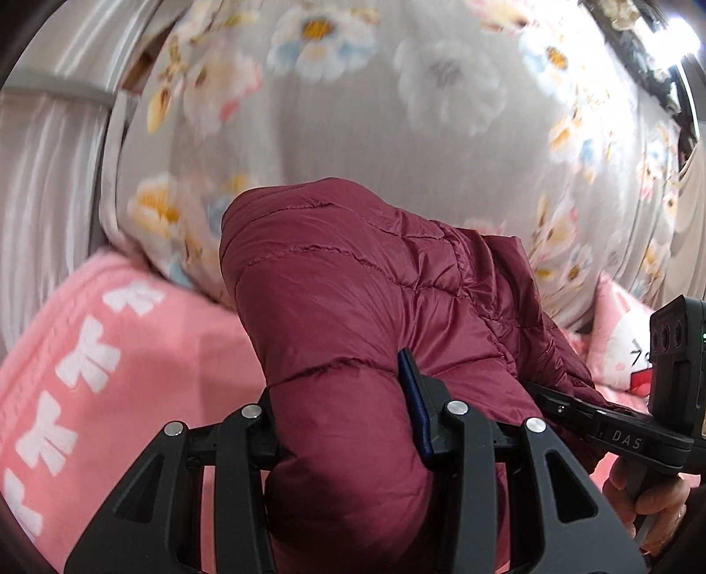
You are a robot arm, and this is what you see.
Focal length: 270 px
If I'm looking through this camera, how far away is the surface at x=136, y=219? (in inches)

About 14.0 in.

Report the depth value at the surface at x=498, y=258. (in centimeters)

About 21.0 cm.

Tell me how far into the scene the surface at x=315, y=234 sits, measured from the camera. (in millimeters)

Looks like 136 mm.

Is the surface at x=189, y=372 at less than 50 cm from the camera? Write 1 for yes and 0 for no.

1

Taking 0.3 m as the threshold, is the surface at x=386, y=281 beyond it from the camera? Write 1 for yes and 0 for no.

0

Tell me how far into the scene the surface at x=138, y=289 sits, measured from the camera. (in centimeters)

That's 37.0 cm.

